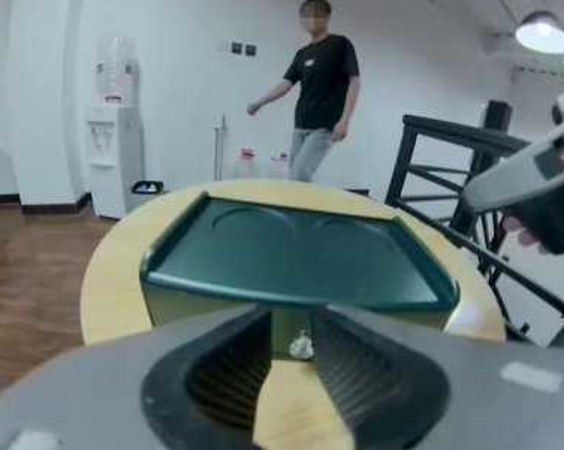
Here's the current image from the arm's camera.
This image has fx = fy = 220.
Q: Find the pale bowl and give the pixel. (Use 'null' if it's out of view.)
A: null
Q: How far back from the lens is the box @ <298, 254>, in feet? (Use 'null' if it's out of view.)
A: Roughly 0.6 feet.
